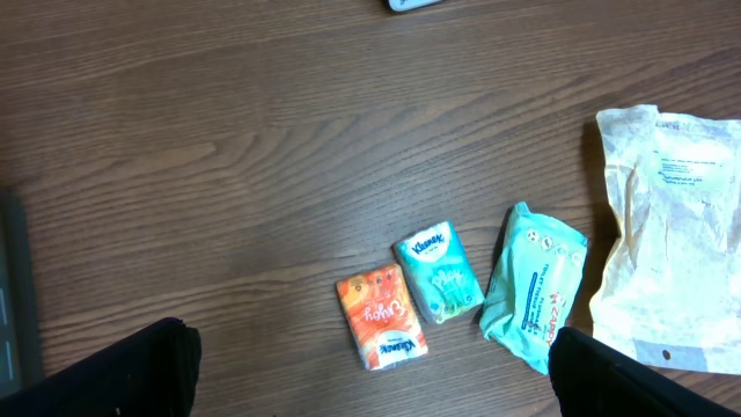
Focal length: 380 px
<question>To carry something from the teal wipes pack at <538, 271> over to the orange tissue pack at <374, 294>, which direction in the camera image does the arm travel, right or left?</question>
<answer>left</answer>
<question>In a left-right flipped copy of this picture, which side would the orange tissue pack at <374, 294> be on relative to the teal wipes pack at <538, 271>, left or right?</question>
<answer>right</answer>
